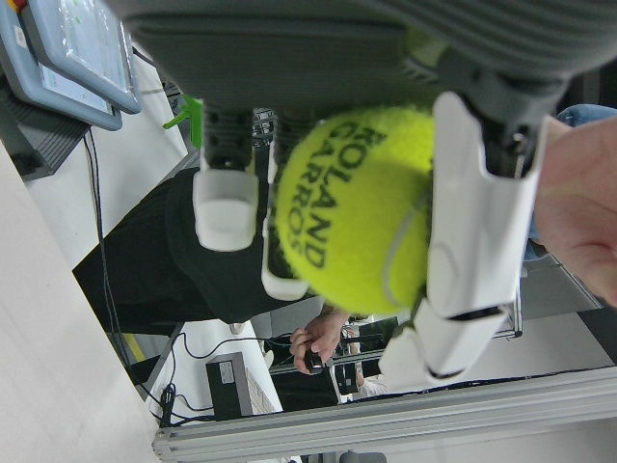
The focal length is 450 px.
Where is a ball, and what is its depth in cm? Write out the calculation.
Location: (354, 193)
Endpoints: (349, 310), (356, 110)
Apparent span = √((356 − 349)² + (310 − 110)²) = 200 px
Actual span ≈ 4.8 cm
Depth = focal length × actual span / apparent span = 450 × 4.8 / 200 = 10.8 cm
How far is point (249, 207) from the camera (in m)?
0.14
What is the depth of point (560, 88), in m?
0.07
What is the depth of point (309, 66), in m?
0.09
